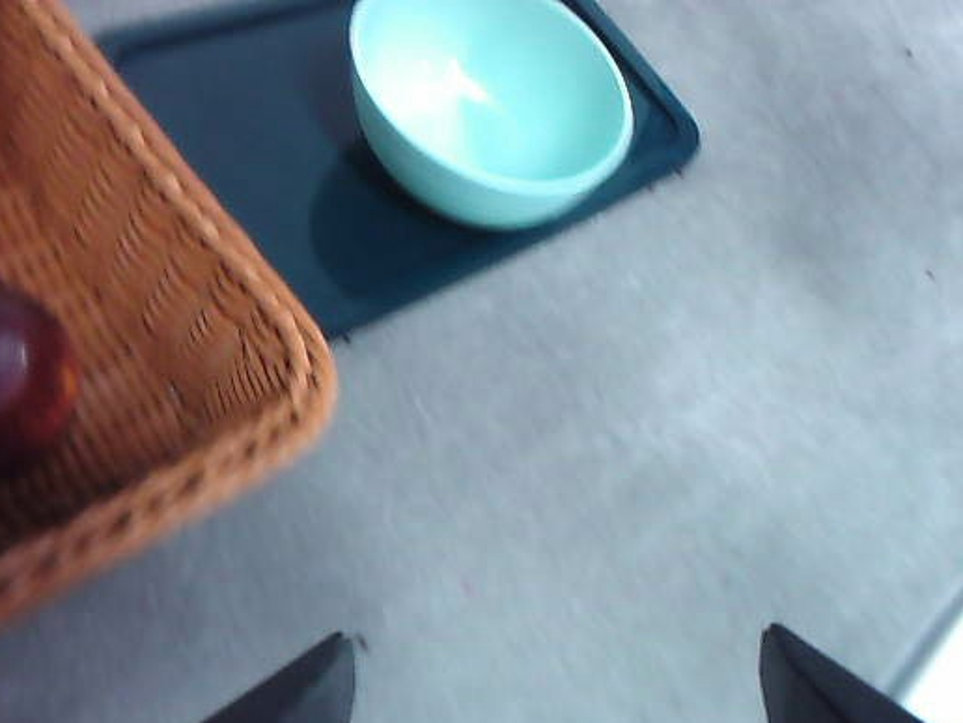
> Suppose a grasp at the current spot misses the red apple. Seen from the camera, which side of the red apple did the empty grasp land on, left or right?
right
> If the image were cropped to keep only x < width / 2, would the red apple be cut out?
no
